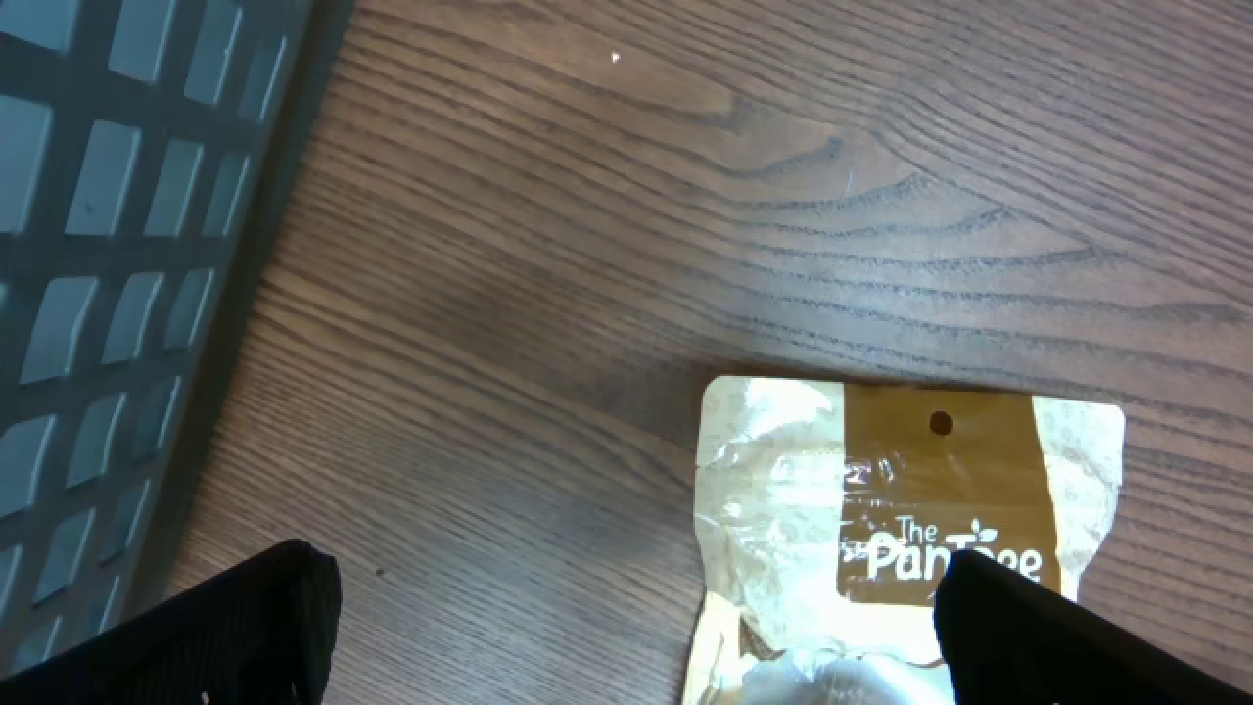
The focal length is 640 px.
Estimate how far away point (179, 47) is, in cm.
14.7
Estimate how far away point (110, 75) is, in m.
0.132
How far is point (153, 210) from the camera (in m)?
0.160
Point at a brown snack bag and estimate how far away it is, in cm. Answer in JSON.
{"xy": [864, 478], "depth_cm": 18.8}
